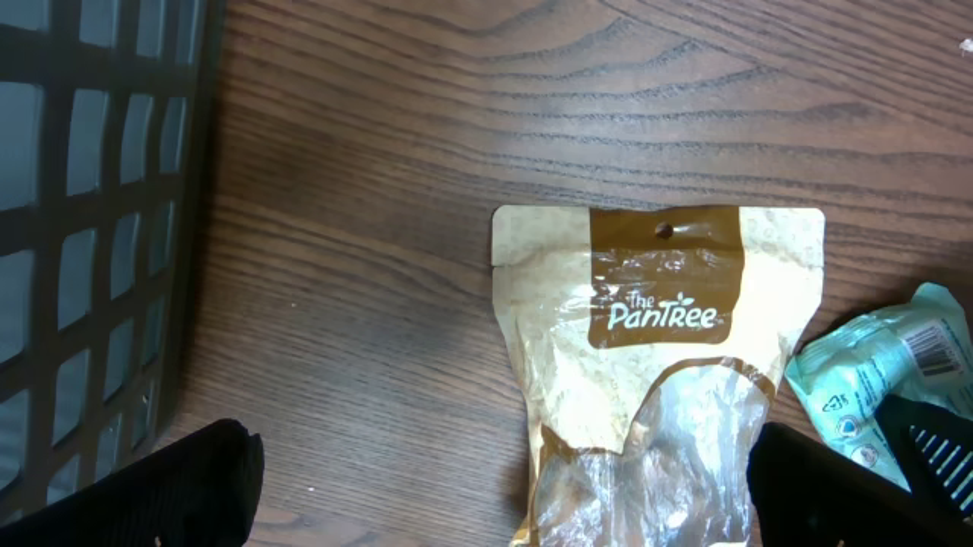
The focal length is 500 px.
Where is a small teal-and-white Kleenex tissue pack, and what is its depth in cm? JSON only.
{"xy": [900, 351], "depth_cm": 22.5}
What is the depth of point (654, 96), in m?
0.214
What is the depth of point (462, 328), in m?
0.241
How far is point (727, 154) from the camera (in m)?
0.221
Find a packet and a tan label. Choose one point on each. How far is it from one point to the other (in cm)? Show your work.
Packet: at (657, 303), depth ≈ 21.8 cm
Tan label: at (666, 252), depth ≈ 21.5 cm
Offset in the image plane ≈ 2.2 cm
Depth offset = 21.8 − 21.5 = 0.3 cm
Total distance = √(offset in the image plane² + depth offset²) = √(2.2² + 0.3²) = 2.2 cm
